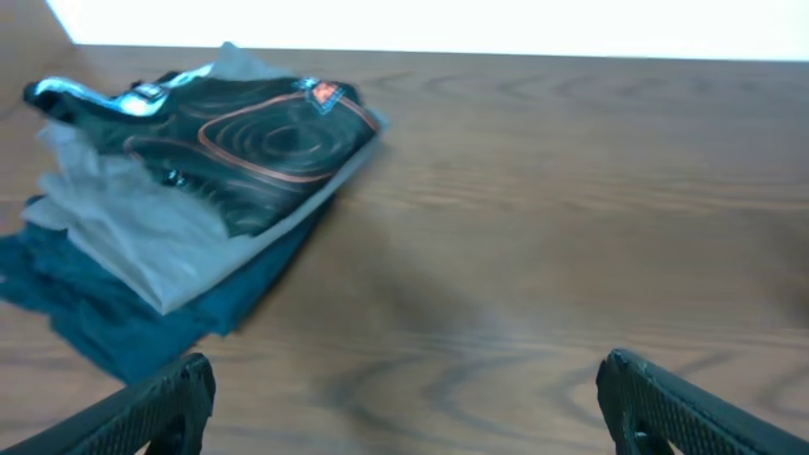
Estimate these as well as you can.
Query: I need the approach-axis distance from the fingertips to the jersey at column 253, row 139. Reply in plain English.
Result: 300 millimetres.
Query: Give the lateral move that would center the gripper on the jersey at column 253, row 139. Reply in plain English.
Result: Close to 141 millimetres to the left.
